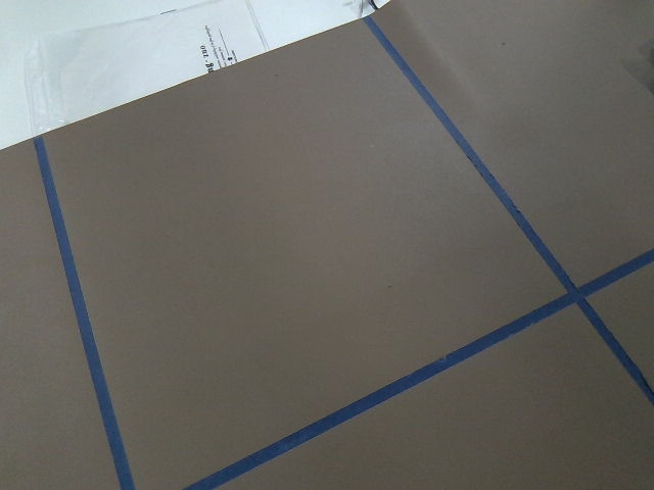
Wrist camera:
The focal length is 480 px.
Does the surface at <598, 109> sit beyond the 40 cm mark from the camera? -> yes
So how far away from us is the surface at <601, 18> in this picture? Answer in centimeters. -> Estimated at 56.6 cm.
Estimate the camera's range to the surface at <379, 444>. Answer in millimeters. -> Its depth is about 372 mm.
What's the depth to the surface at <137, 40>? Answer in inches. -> It's roughly 27.9 in from the lens.
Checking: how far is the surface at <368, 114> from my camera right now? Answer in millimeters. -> Close to 513 mm.
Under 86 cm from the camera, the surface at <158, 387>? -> yes
